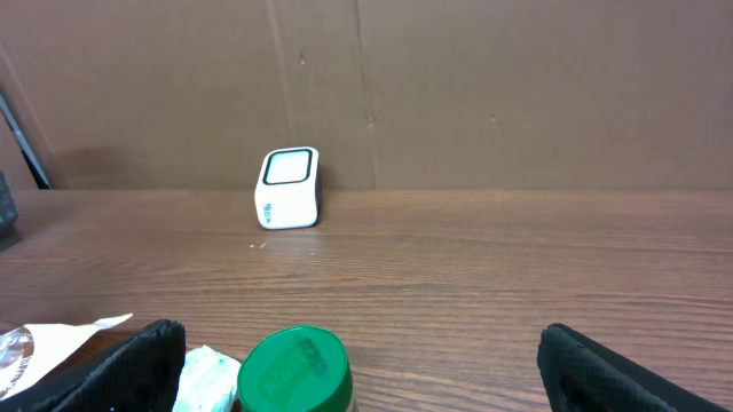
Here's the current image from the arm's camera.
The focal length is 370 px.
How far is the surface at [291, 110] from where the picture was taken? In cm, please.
63.9 centimeters.
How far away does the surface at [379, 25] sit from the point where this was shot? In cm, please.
Close to 54.2 centimeters.
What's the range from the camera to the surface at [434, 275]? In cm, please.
Approximately 41.7 centimeters.
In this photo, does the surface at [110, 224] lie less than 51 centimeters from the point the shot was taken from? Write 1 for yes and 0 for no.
0
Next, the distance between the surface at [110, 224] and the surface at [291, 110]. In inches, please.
Straight line: 14.6 inches.
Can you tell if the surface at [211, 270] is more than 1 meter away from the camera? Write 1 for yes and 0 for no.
0
